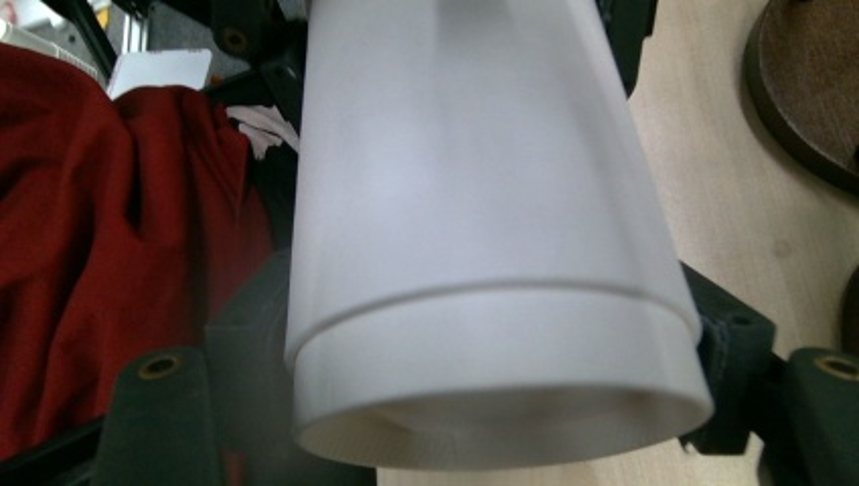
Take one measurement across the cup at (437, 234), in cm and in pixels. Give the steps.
Real span ~ 5.8 cm
Edge pixels: (294, 234), (669, 234)
Apparent span = 669 - 294 = 375 px
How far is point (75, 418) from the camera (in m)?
0.19
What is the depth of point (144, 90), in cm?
31.3
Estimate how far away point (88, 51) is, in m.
1.22
